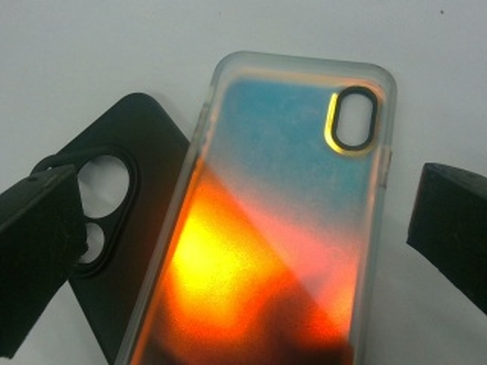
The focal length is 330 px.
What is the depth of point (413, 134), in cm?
12.9
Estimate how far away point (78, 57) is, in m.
0.189
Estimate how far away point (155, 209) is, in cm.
13.8
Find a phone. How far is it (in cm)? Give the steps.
Pixel: (256, 289)
Endpoints: (173, 202), (376, 232)
Size in the image = sqrt((376 - 173)^2 + (232 - 202)^2) = 205 px
Physical size: about 8.0 cm
Distance from the camera = focal length * physical size / size in the image = 330 * 8.0 / 205 = 12.9 cm
